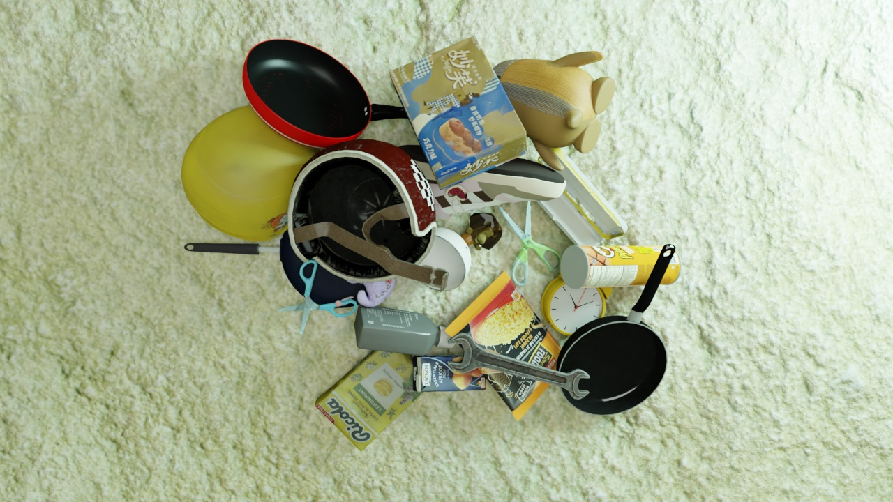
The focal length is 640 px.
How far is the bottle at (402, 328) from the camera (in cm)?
111.4
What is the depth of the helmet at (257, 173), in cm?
101.9
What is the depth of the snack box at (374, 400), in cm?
114.0
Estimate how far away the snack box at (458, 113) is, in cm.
102.2
